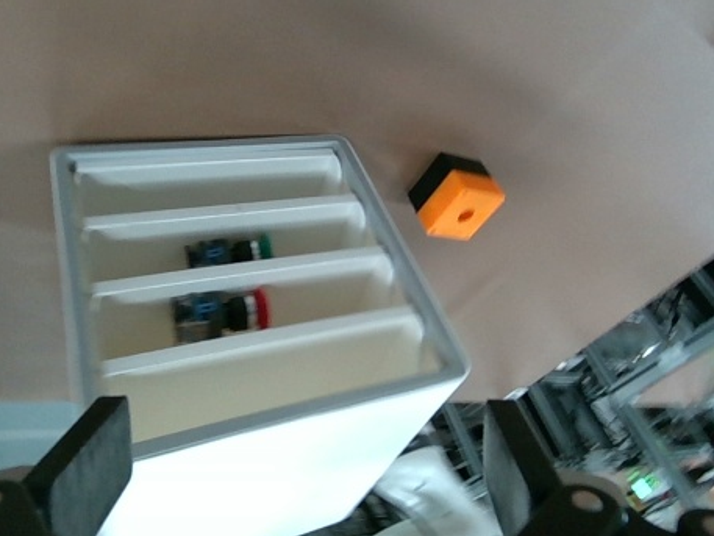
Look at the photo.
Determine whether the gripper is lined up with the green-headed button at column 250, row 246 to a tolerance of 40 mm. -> no
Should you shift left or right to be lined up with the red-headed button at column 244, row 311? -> left
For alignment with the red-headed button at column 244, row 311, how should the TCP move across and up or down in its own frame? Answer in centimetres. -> left 7.5 cm, down 5.9 cm
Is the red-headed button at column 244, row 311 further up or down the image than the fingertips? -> up
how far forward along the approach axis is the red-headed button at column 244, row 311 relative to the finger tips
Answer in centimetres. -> 34.1 cm
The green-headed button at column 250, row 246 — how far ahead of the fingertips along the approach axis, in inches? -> 15.9 in
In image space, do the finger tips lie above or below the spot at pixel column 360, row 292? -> below
